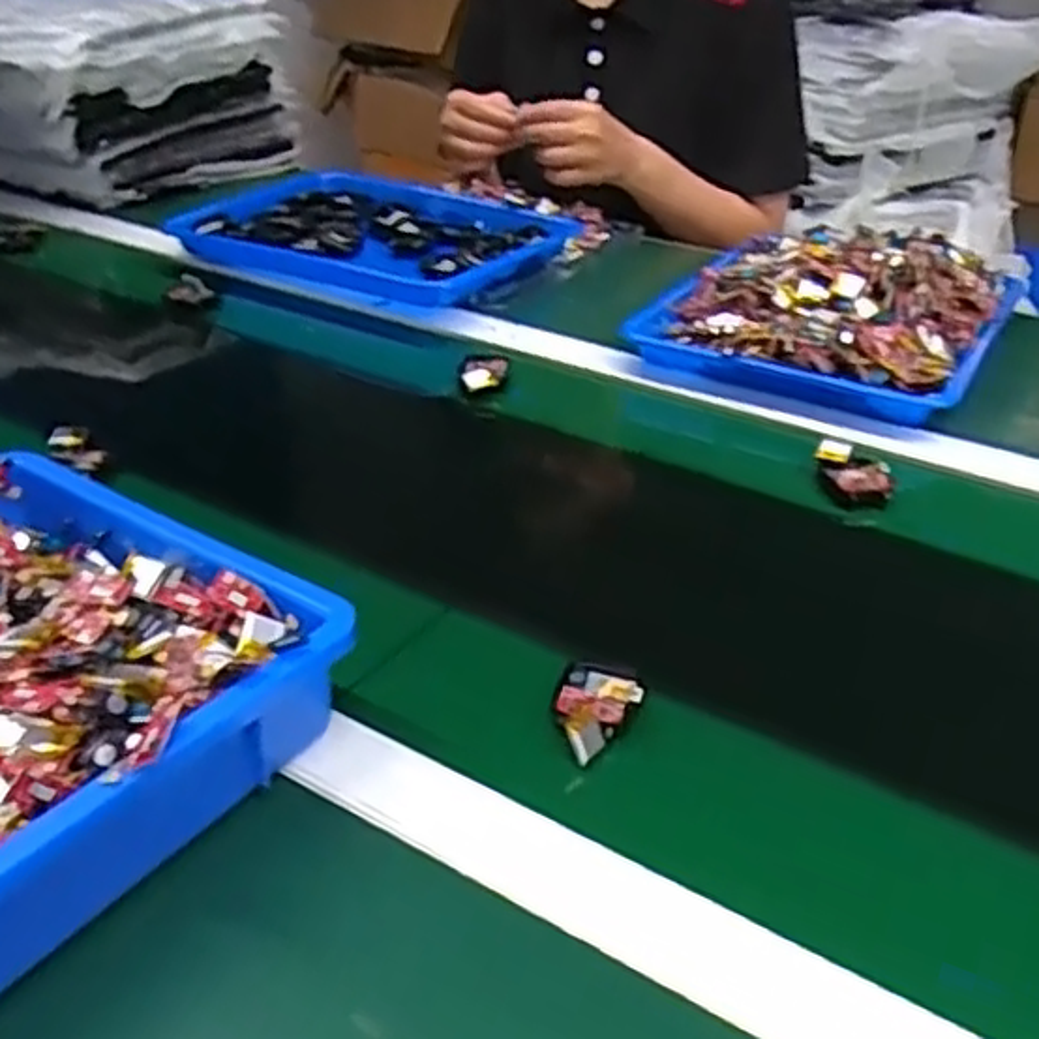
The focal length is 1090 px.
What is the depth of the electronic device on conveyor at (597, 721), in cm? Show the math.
Edges: (639, 679), (575, 761)
True size: about 4.8 cm
Apparent size = sqrt((639 - 575)^2 + (761 - 679)^2) = 104 px
Distance = focal length * true size / apparent size = 1090 * 4.8 / 104 = 50.3 cm
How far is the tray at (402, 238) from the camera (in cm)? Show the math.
Edges: (164, 225), (577, 233)
True size: about 37.5 cm
Apparent size = sqrt((577 - 164)^2 + (233 - 225)^2) = 413 px
Distance = focal length * true size / apparent size = 1090 * 37.5 / 413 = 99.0 cm
